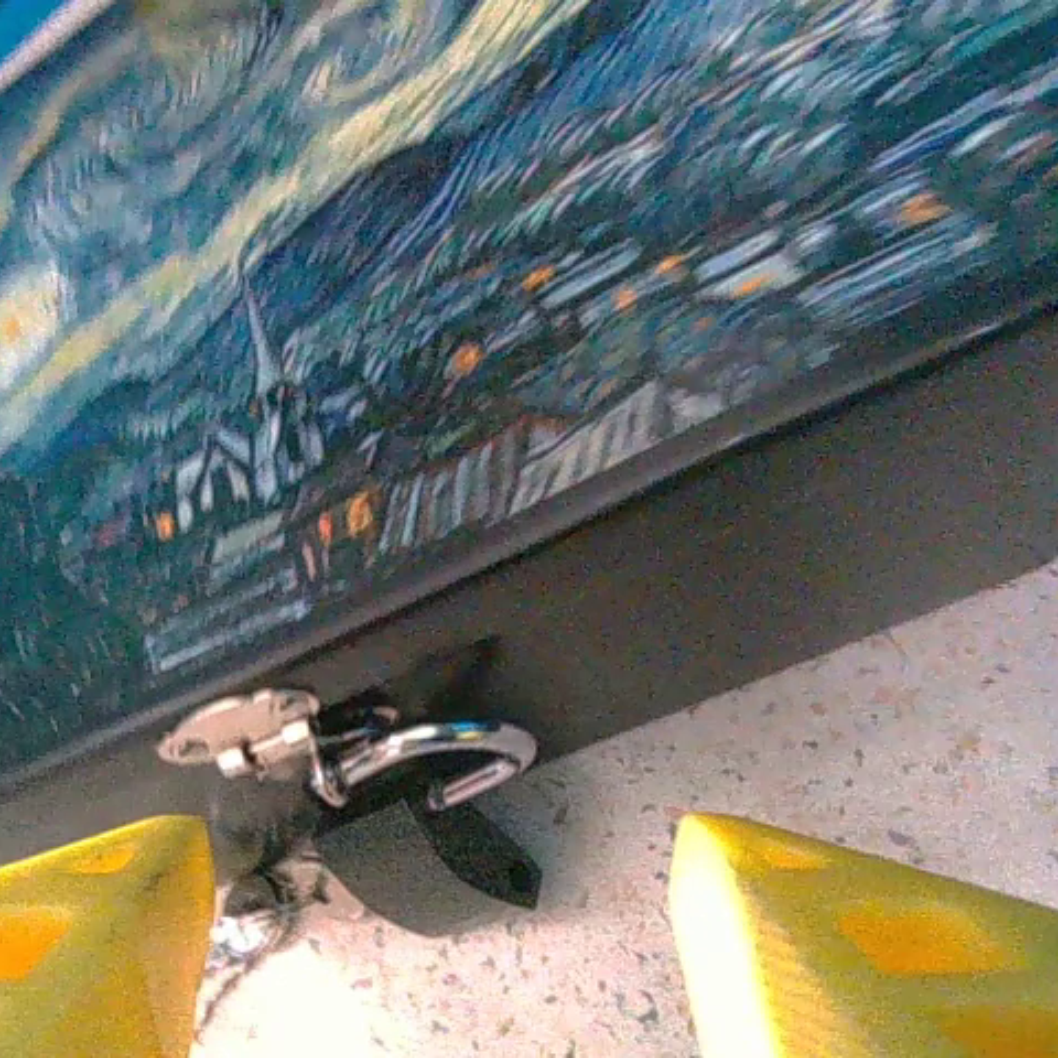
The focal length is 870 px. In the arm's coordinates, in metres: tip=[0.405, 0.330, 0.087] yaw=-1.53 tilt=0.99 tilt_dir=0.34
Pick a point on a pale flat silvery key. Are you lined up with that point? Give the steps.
Pale flat silvery key: at (236, 728)
Going straight down, the gripper lands at: (617, 902)
Gap right in the picture ≈ -0.028 m
Gap up in the picture ≈ 0.017 m
Picture right, in the arm's axes = (cos(yaw), sin(yaw)) = (cos(-1.53), sin(-1.53)) = (0.041, -0.999)
Picture up, in the arm's axes = (-sin(yaw), cos(yaw)) = (0.999, 0.041)
Move = gap right · picture right + gap up · picture up = -0.028 · (0.041, -0.999) + 0.017 · (0.999, 0.041) = (0.016, 0.029) m
Target = tip + move = (0.405, 0.330) + (0.016, 0.029) = (0.421, 0.359) m
Length of the move = √(0.016² + 0.029²) = 0.033 m
Lined up (within 0.02 m)? 0.033 ≥ 0.02, so no
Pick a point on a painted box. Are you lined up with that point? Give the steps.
Painted box: at (448, 267)
Going straight down, the gripper lands at: (617, 902)
Gap right in the picture ≈ 0.007 m, after correcting for the viewing angle (in raw pixels, the point is left of the landing spot)
Gap up in the picture ≈ 0.073 m
Picture right, in the arm's axes = (cos(yaw), sin(yaw)) = (cos(-1.53), sin(-1.53)) = (0.041, -0.999)
Picture up, in the arm's axes = (-sin(yaw), cos(yaw)) = (0.999, 0.041)
Move = gap right · picture right + gap up · picture up = 0.007 · (0.041, -0.999) + 0.073 · (0.999, 0.041) = (0.073, -0.004) m
Target = tip + move = (0.405, 0.330) + (0.073, -0.004) = (0.478, 0.326) m
Length of the move = √(0.073² + (-0.004)²) = 0.073 m
Lined up (within 0.02 m)? 0.073 ≥ 0.02, so no
